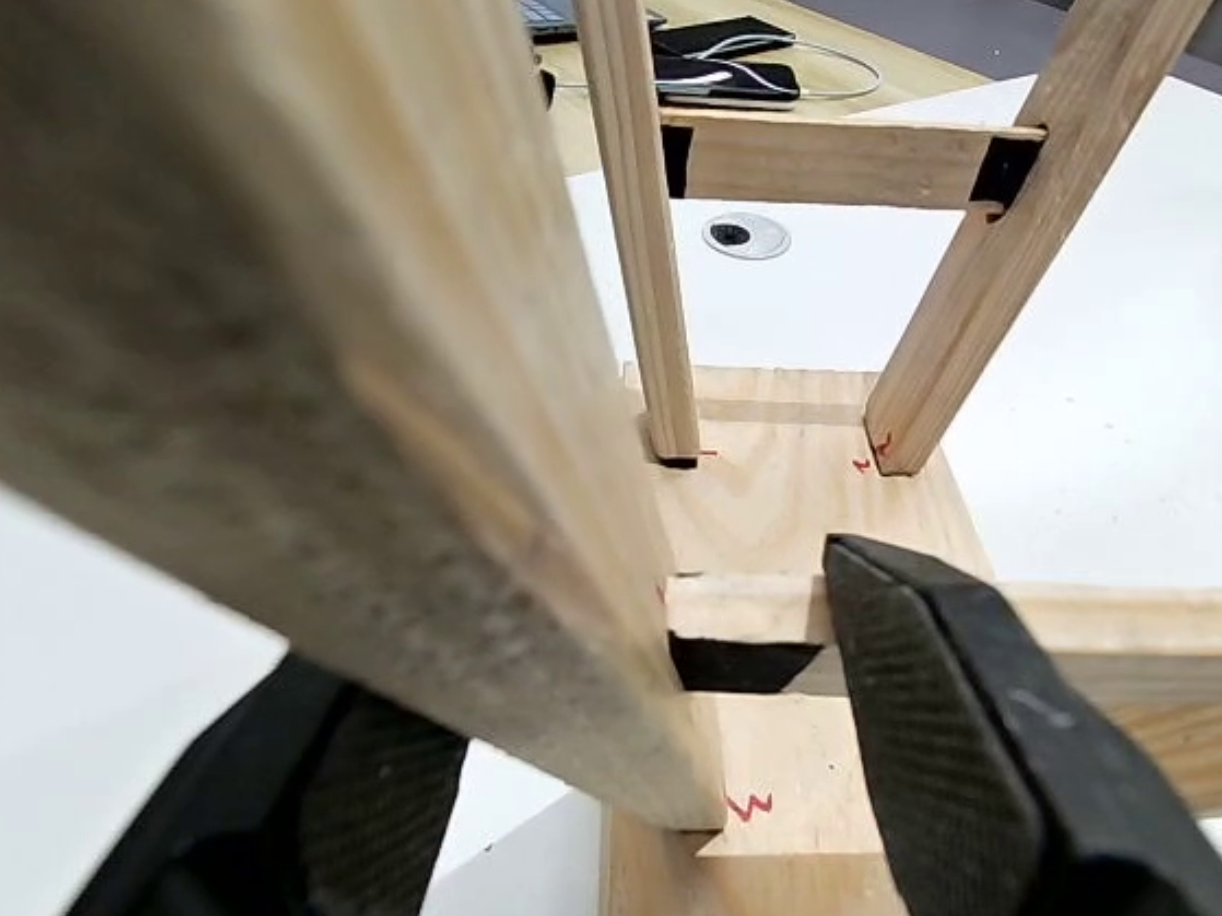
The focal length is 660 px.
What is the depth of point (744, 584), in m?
0.10
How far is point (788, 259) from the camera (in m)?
0.40
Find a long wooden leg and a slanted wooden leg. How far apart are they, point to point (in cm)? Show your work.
Long wooden leg: at (1122, 36), depth ≈ 15.9 cm
Slanted wooden leg: at (613, 33), depth ≈ 15.9 cm
Difference across the image ≈ 12.3 cm
Depth difference = 15.9 - 15.9 = 0.0 cm
Distance = √(difference across the image² + depth difference²) = √(12.3² + 0.0²) = 12.3 cm
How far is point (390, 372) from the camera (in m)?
0.04
